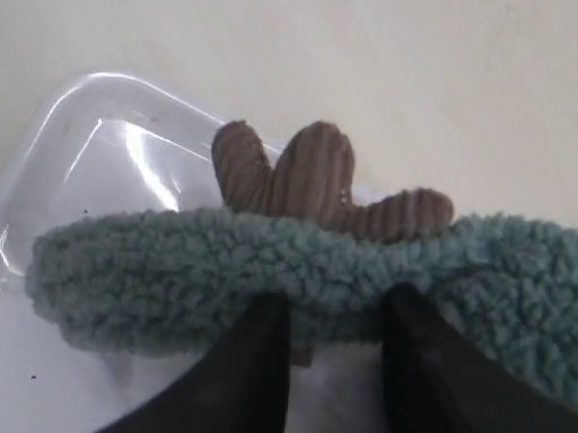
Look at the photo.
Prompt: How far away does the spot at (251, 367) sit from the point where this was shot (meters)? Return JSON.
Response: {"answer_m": 0.084}

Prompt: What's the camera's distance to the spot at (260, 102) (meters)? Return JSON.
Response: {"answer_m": 0.257}

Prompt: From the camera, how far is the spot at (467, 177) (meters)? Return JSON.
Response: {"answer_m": 0.284}

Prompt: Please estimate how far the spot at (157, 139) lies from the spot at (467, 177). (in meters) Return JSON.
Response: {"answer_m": 0.155}

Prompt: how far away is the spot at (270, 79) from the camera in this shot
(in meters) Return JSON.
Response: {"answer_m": 0.259}

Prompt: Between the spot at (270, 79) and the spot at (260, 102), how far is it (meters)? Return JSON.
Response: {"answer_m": 0.012}

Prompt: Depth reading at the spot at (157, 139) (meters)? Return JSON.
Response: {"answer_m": 0.245}

